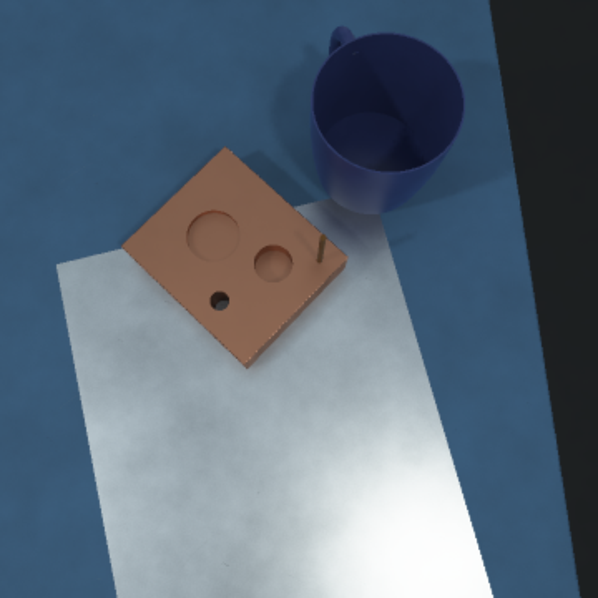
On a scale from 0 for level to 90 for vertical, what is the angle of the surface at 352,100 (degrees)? 83°
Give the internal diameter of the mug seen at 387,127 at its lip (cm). 10 centimetres
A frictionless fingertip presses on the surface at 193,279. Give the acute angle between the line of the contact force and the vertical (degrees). 0°
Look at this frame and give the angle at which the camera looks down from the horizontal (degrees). 78°
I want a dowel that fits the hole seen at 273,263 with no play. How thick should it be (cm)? 3 centimetres
